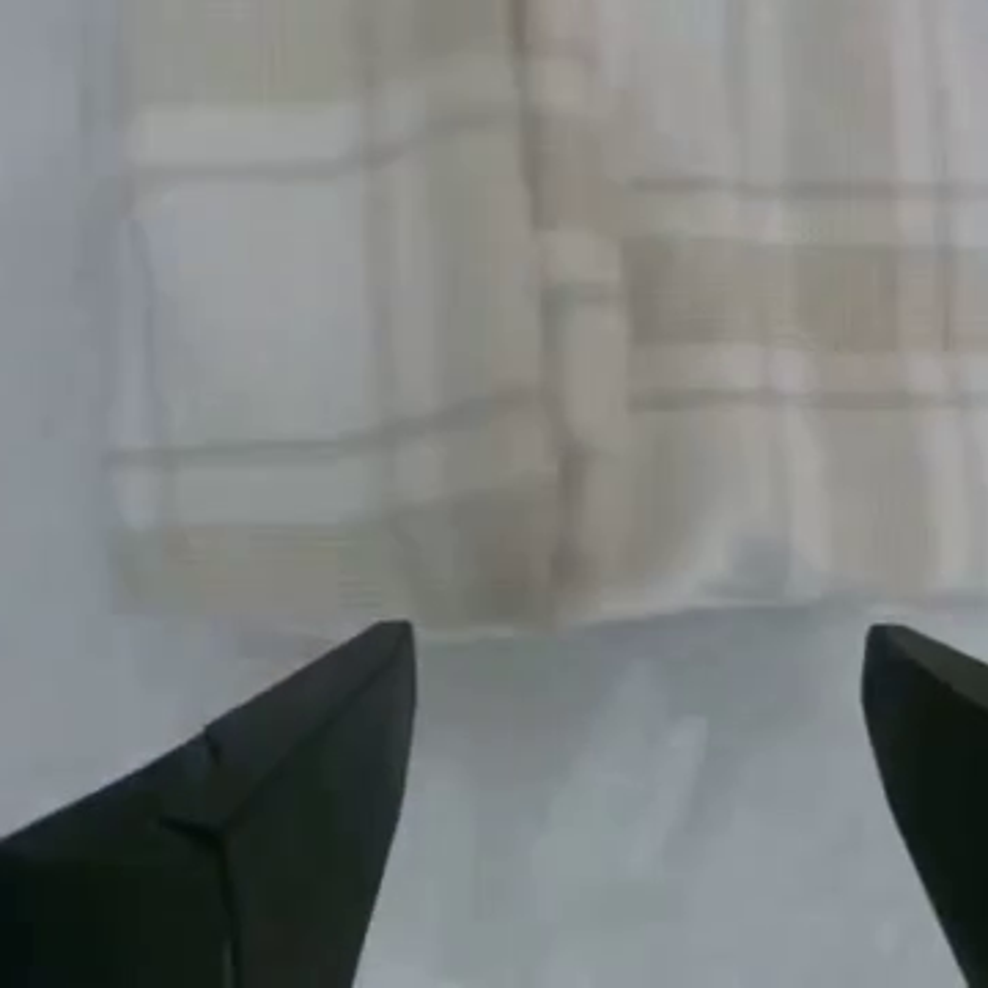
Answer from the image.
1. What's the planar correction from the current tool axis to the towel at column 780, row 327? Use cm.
2.7 cm to the right and 2.9 cm up
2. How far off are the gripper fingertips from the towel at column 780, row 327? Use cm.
7.3 cm
